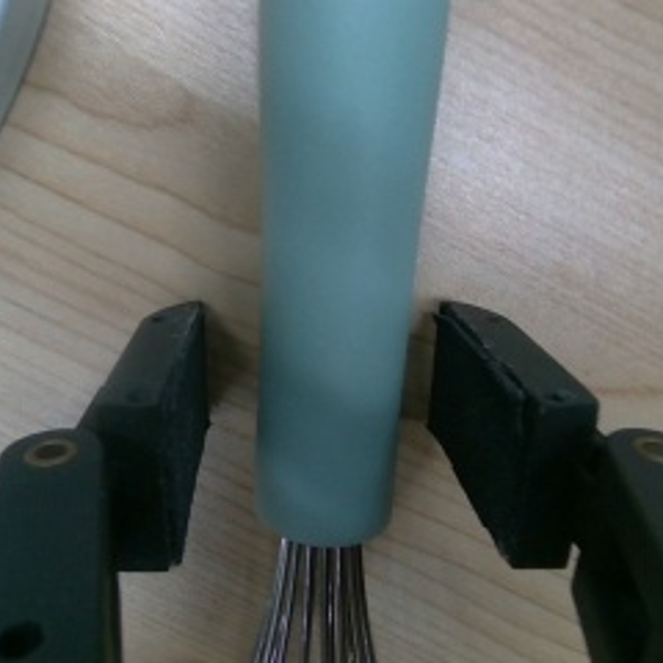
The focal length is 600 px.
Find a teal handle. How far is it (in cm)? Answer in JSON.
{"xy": [349, 51], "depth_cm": 6.3}
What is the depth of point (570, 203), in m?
0.10
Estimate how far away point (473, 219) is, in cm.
10.1
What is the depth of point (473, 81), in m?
0.10
